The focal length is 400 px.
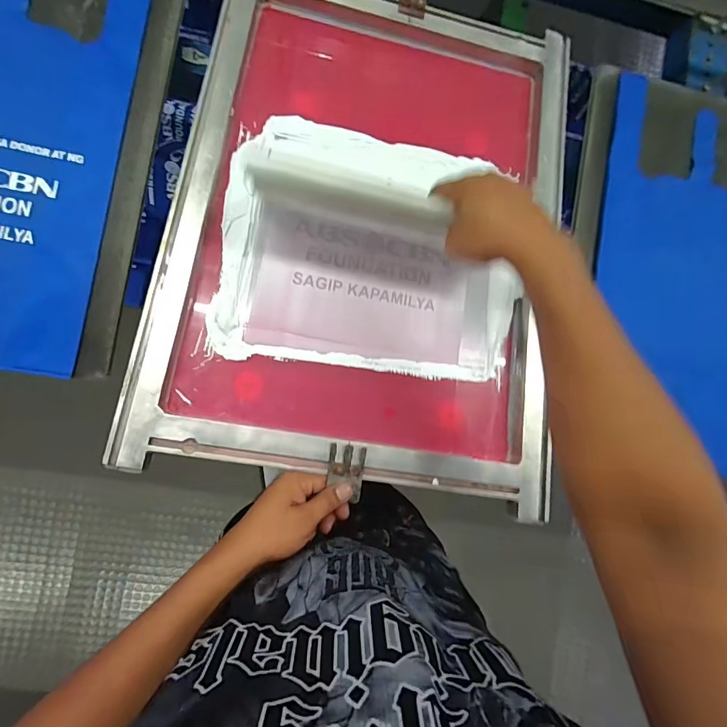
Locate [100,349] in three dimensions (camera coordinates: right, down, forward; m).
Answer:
(-0.339, -0.019, 0.494)

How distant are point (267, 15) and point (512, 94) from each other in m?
0.346

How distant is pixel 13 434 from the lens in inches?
48.57

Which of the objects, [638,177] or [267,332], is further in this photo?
[638,177]

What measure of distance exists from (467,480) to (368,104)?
494 millimetres

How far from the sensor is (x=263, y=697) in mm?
228

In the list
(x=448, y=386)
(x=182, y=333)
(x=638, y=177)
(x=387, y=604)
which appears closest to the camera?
(x=387, y=604)

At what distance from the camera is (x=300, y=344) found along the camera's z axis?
46.5cm

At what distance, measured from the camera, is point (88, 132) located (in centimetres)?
48.6

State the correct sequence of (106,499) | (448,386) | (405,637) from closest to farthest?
(405,637)
(448,386)
(106,499)

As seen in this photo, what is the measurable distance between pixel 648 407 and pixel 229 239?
0.436m

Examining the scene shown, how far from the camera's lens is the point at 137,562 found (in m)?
1.239

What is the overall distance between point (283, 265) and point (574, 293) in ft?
1.021

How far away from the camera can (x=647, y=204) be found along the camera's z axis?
651mm

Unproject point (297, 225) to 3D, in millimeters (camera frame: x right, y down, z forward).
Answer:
(-83, -171, 480)

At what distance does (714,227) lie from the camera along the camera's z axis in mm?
661

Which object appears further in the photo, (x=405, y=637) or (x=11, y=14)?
(x=11, y=14)

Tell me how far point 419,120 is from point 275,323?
1.098ft

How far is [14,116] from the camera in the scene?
1.551ft

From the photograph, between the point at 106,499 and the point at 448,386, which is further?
the point at 106,499

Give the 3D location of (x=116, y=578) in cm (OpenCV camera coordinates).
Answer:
(-77.7, 66.8, 123.1)

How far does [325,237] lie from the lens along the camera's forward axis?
487 mm

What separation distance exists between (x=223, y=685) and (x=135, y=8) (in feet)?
2.419
